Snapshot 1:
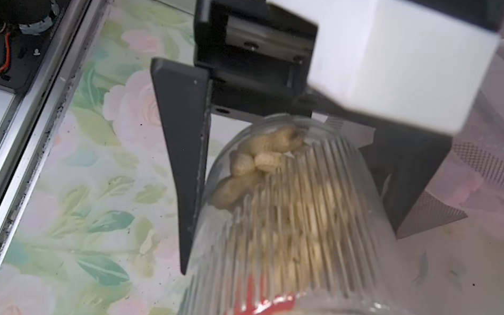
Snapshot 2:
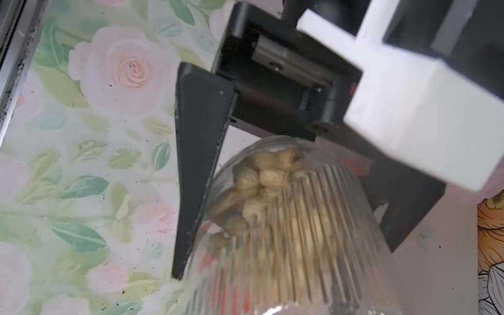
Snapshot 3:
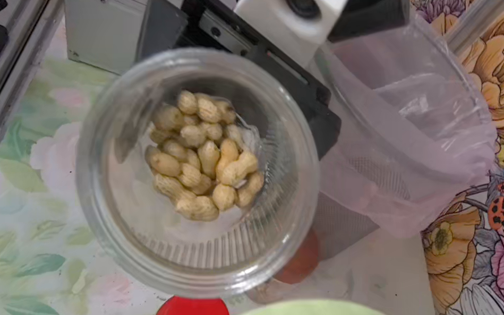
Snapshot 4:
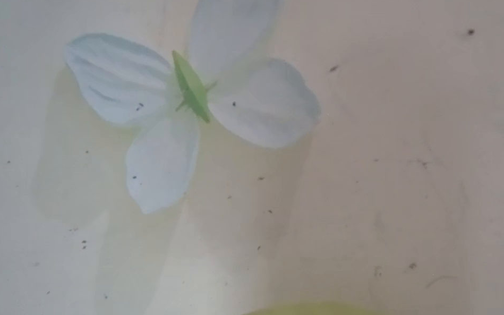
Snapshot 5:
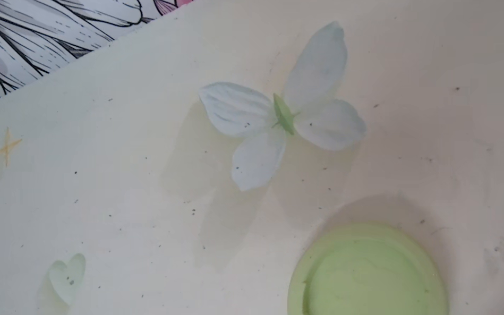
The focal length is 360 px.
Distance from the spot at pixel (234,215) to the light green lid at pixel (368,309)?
9.7 cm
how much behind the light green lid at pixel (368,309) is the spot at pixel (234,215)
5.5 cm
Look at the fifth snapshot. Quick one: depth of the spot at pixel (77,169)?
29.9 cm
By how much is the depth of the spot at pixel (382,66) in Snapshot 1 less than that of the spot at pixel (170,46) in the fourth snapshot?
9.3 cm
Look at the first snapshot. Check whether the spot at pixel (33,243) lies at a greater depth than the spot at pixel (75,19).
No
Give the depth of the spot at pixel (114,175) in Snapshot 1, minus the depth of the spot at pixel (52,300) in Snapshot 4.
26.6 cm
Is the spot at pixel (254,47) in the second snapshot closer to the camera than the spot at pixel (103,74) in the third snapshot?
Yes
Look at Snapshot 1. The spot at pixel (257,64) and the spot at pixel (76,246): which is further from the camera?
The spot at pixel (76,246)
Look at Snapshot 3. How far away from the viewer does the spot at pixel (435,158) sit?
33.4 cm
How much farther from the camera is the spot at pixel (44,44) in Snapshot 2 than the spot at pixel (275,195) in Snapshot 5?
25.0 cm
